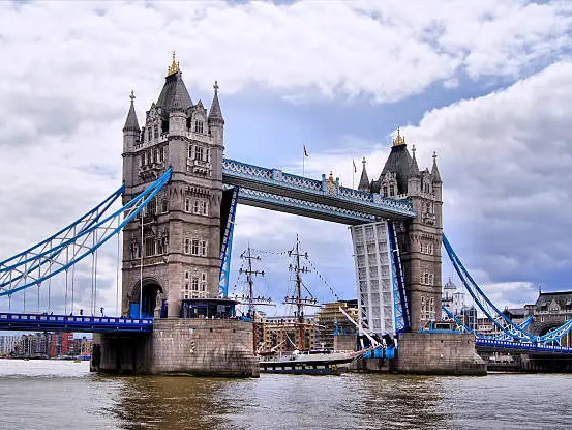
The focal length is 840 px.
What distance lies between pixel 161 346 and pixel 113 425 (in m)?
40.6

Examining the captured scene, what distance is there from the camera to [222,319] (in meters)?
78.1

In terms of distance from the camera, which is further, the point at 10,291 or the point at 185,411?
the point at 10,291

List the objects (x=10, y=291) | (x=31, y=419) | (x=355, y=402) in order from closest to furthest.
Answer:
1. (x=31, y=419)
2. (x=355, y=402)
3. (x=10, y=291)

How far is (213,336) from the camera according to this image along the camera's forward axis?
77.3 m

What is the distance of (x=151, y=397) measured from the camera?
2006 inches

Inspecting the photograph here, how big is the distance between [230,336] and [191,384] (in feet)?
47.2

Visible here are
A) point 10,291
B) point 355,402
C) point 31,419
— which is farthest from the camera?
point 10,291

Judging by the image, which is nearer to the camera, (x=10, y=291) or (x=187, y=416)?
(x=187, y=416)

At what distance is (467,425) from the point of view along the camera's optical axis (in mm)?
39598

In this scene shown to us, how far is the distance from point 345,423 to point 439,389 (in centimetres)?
3004

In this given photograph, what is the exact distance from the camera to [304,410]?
151 feet

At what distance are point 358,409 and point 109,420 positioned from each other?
14674 millimetres

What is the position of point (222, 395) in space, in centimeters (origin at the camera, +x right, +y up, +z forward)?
(-405, -1156, 5411)

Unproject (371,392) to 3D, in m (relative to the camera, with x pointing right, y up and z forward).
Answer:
(6.43, -13.26, 63.07)

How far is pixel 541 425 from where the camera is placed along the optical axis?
40.8m

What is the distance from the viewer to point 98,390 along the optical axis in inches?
2322

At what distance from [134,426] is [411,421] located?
13290 millimetres

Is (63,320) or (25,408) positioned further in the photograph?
(63,320)

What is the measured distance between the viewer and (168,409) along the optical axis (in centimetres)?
4321

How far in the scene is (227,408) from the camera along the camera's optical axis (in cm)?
4510

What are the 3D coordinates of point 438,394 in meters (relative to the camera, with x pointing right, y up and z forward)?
(11.01, -12.96, 60.93)

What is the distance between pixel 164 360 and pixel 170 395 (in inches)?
959
